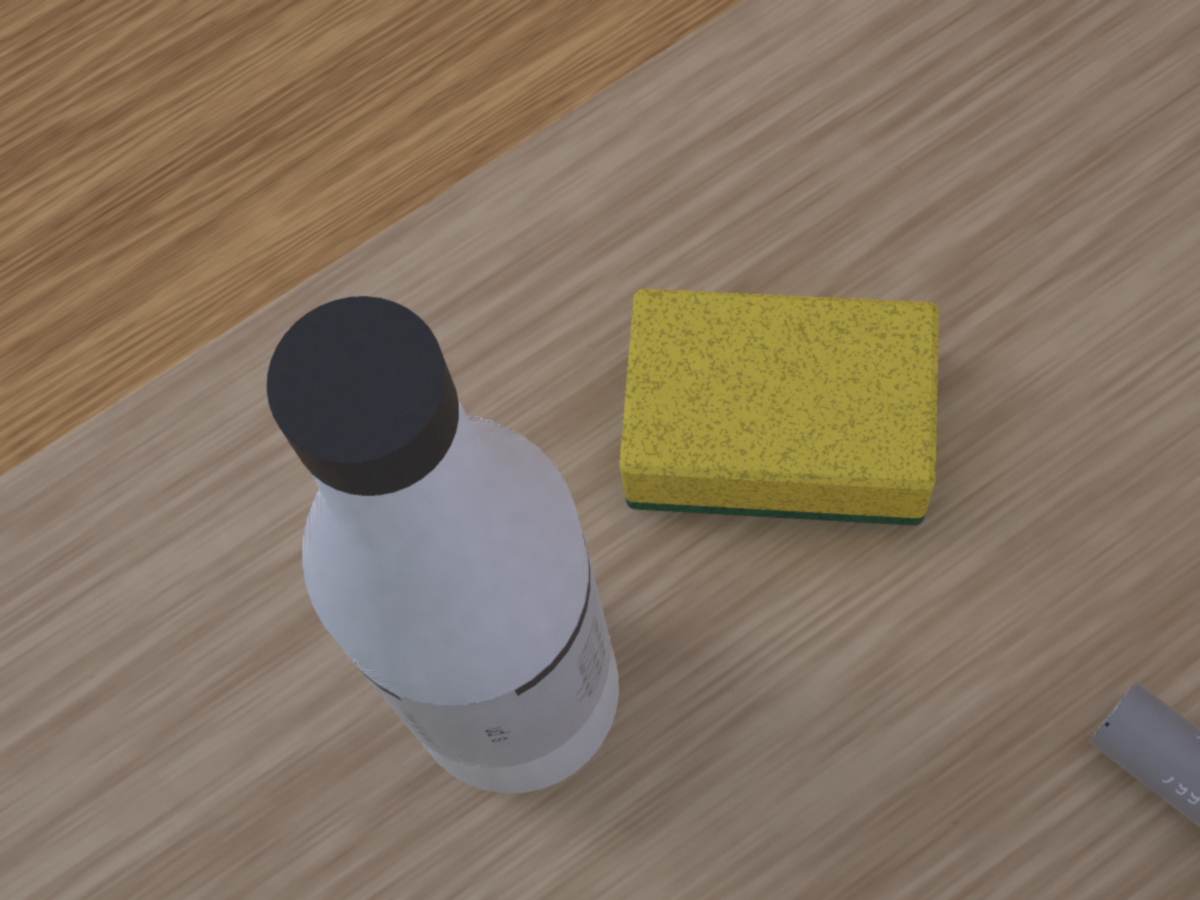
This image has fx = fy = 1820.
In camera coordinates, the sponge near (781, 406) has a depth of fifty-one centimetres.
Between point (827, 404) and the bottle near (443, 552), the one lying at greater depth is point (827, 404).
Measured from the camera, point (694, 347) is fifty-one centimetres away.
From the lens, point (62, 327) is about one hundred twenty-four centimetres away.
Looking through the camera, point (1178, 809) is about forty-eight centimetres away.
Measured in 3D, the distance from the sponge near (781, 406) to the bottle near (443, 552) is eighteen centimetres.
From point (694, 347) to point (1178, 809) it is eighteen centimetres.
